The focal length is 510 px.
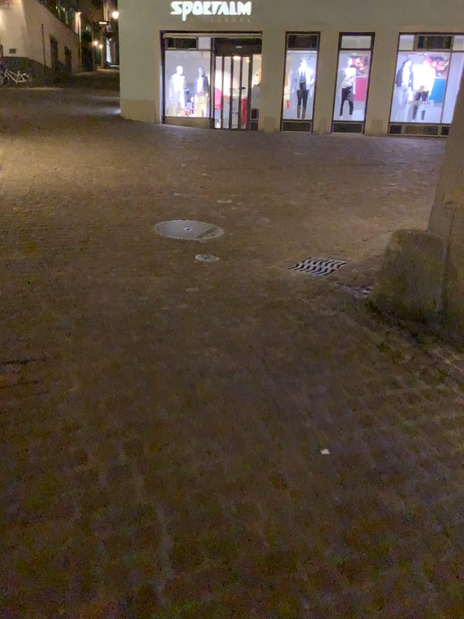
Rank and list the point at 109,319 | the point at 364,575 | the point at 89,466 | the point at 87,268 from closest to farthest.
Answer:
the point at 364,575, the point at 89,466, the point at 109,319, the point at 87,268

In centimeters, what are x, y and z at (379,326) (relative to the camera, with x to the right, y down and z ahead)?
(93, 15, 318)

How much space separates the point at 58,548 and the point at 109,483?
29 cm

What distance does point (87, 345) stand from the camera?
8.87ft

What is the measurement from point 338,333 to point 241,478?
1.41m

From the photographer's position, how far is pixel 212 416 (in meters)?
2.22

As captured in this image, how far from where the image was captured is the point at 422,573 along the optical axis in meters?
1.57

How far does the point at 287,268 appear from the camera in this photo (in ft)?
13.6

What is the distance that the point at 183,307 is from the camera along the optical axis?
326 cm

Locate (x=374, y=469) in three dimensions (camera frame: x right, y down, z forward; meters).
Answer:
(0.56, 0.65, 1.99)

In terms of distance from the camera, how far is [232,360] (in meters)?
2.68

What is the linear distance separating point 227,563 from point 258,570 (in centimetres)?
10

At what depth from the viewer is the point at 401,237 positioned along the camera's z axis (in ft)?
11.1

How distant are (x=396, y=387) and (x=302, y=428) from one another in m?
0.66

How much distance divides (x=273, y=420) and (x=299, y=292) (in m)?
1.54

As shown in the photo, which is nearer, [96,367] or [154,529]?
[154,529]

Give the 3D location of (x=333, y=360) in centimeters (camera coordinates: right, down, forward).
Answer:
(55, 31, 276)

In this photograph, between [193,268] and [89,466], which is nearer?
[89,466]

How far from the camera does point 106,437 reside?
202 cm

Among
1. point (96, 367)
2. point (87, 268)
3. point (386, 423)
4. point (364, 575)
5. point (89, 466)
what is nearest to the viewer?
point (364, 575)

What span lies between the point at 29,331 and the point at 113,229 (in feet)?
6.99

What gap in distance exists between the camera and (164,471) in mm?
1865
